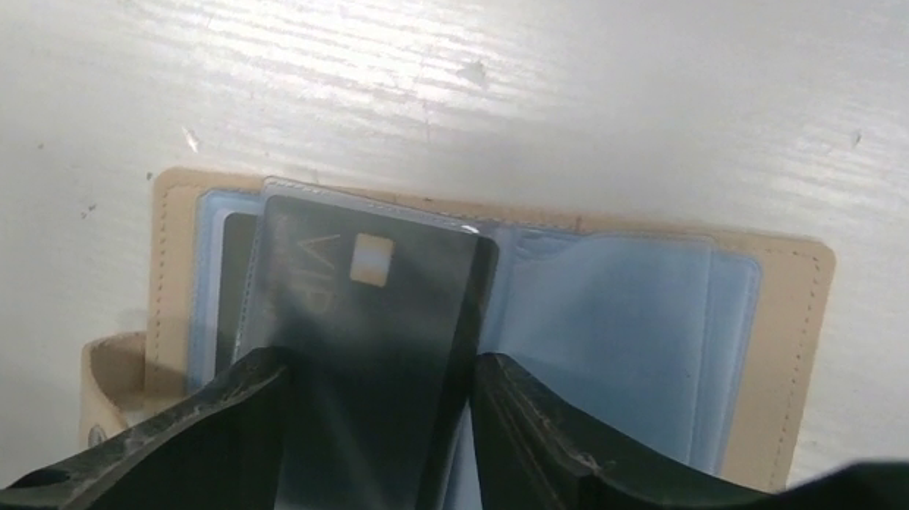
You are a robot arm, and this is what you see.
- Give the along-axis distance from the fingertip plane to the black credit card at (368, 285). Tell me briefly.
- Close to 0.5 inches.
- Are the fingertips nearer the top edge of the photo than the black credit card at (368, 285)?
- No.
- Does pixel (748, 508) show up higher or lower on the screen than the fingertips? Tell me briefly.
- Pixel (748, 508) is lower in the photo.
